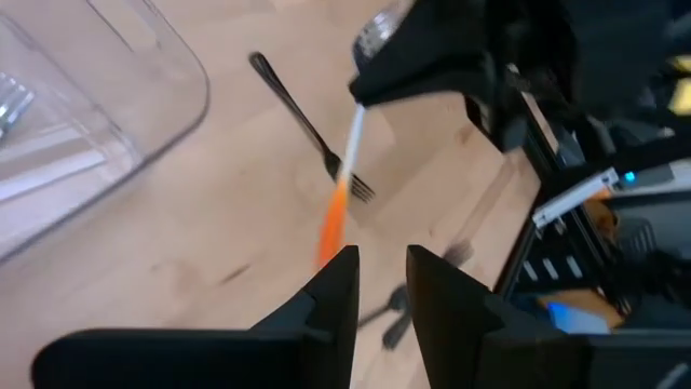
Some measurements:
How far in front of the tool tip does the silver fork located at (17,96) sit along the tool axis, ignoring sideways offset (mm)? Use a full sentence. -> The axial distance from the jaws to the silver fork located at (17,96) is 119 mm.
How far in front of the tool tip does the dark fork handle located at (260,64) sit along the tool axis, ignoring sideways offset (mm)? Use a full sentence. -> The axial distance from the jaws to the dark fork handle located at (260,64) is 253 mm.
how much to move the arm left or right and up or down so it lines up with the dark fork handle located at (260,64)
I need it in mm. Use a full sentence. -> You point straight at the dark fork handle located at (260,64) after moving 94 mm left and 62 mm up.
Homework: given the wrist camera view, must the robot's hand move up or down to point directly at the silver fork located at (17,96)? Use a full sentence. -> In my own camera frame, to point at the silver fork located at (17,96) I have to go up.
Operator question: is the silver fork located at (17,96) to the gripper's left in this view? -> yes
